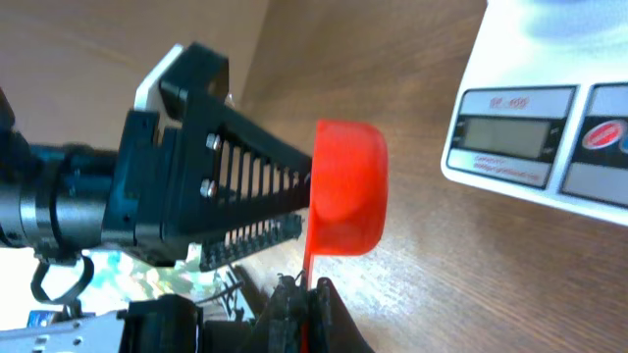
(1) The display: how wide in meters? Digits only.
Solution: 0.020
